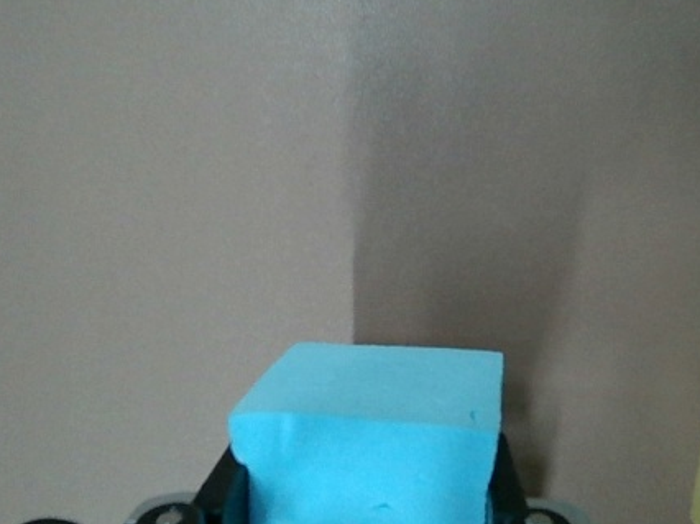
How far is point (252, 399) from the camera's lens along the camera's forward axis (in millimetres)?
145

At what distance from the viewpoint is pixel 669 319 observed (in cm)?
20.5

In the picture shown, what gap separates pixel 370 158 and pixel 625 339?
0.349ft

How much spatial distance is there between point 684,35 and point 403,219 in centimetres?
10.8

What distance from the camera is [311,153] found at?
0.220 metres

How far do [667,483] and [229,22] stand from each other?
0.221 metres

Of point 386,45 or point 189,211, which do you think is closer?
point 386,45

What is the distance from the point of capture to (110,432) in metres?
0.255

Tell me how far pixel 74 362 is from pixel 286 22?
14.9 cm

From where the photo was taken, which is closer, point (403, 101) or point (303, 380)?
point (303, 380)

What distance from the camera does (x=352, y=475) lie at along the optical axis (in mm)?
134

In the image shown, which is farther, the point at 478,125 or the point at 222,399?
the point at 222,399

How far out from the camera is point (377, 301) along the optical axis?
0.736 ft

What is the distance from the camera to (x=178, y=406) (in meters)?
0.247

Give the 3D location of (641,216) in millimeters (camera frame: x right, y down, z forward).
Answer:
(96, -15, 201)

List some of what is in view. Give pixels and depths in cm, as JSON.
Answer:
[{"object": "light blue block", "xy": [367, 500], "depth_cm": 13.4}]

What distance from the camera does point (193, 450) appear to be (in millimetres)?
249

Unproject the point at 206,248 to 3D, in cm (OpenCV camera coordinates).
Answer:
(-5.1, -0.5, 23.3)
